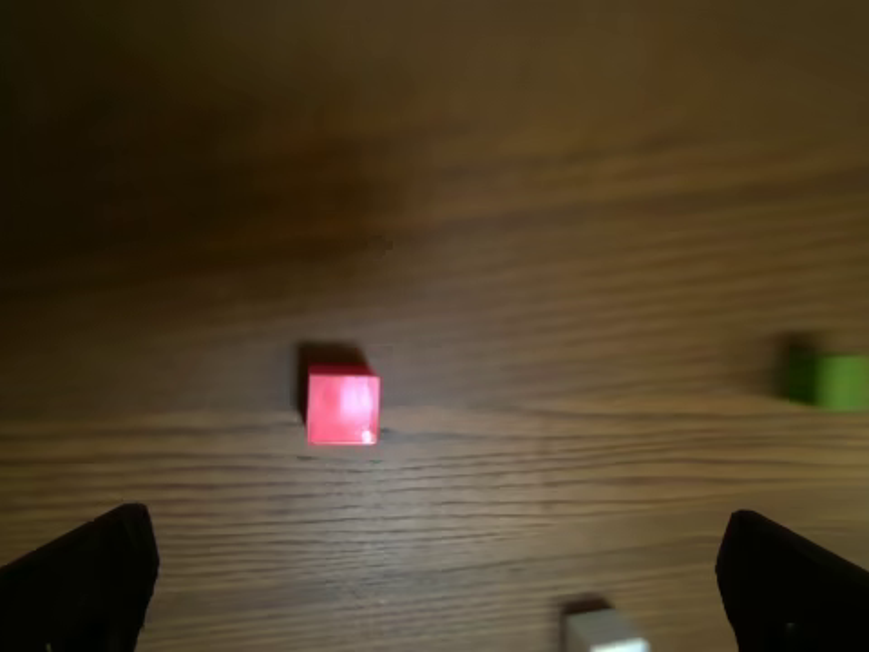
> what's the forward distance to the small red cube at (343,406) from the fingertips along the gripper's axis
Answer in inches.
Around 4.4 inches forward.
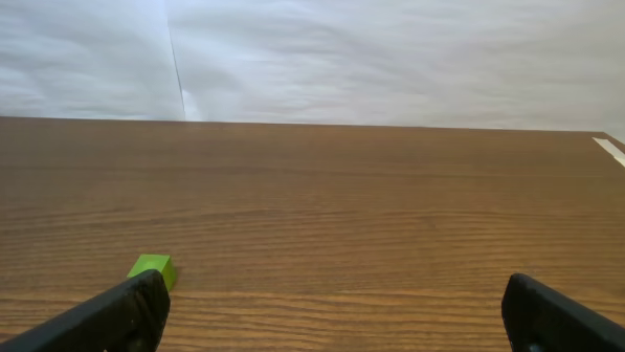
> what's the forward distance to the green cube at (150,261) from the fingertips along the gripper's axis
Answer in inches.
Around 6.3 inches forward.
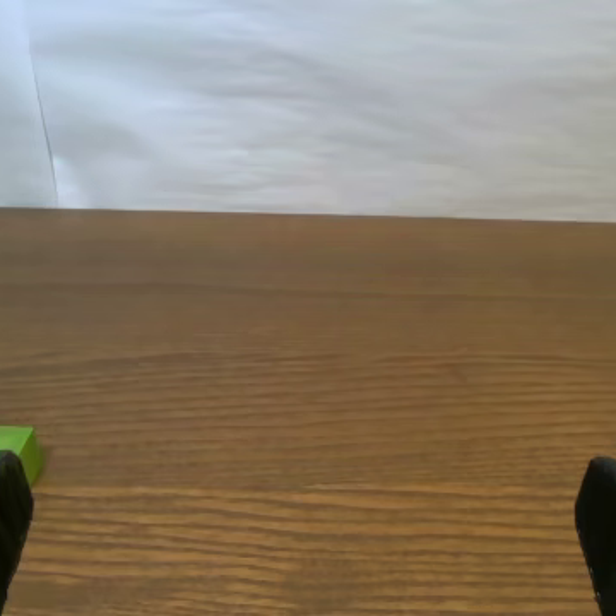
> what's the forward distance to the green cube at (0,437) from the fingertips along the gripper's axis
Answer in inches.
Around 6.3 inches forward.
